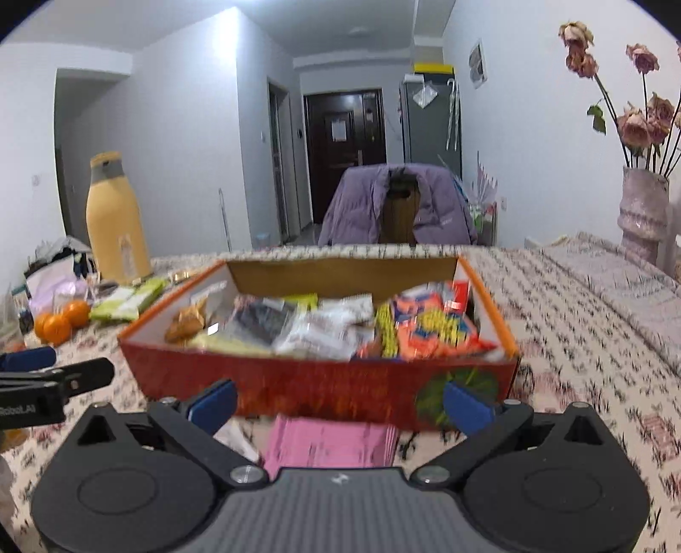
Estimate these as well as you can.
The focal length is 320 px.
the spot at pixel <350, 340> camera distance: 0.261 m
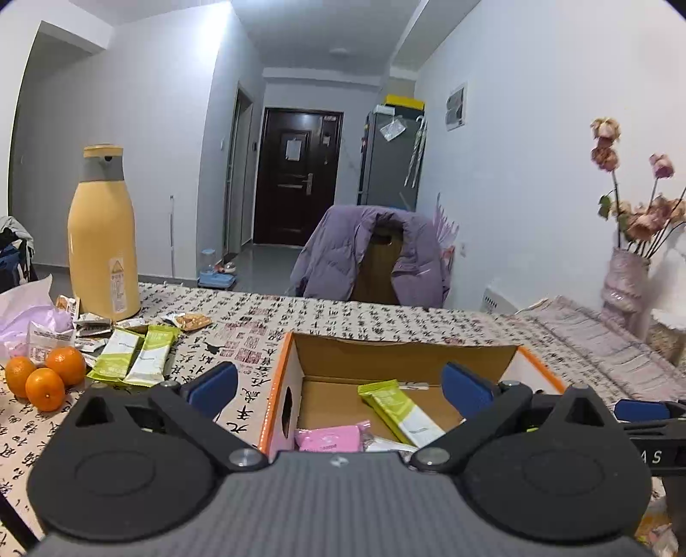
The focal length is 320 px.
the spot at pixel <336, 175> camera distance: 4.577 m
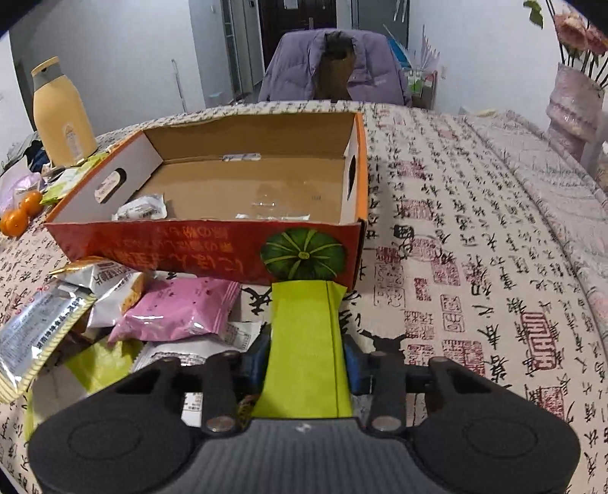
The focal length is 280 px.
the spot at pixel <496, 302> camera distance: 0.202 m
